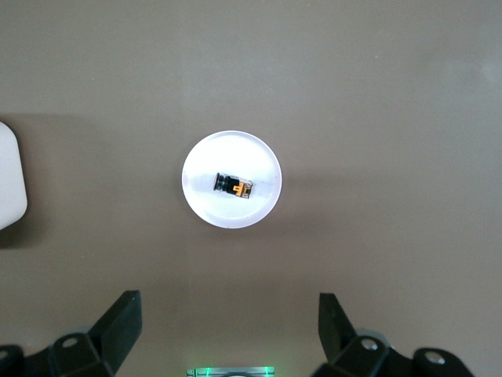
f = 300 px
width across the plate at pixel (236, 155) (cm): 18.5
